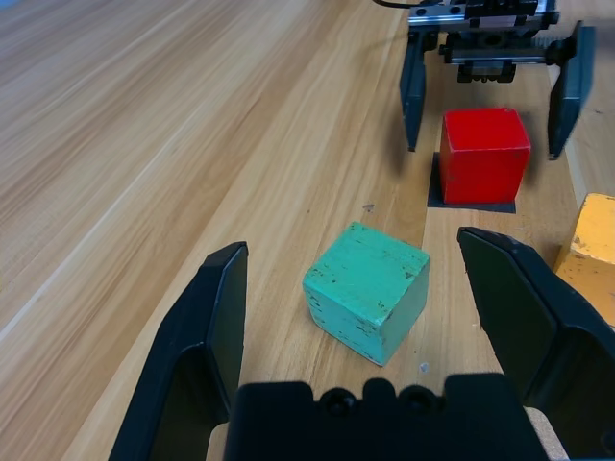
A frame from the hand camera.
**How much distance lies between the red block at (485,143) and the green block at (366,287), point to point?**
About 10.7 centimeters

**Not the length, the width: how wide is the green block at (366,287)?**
About 5.2 centimeters

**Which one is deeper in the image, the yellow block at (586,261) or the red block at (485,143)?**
The red block

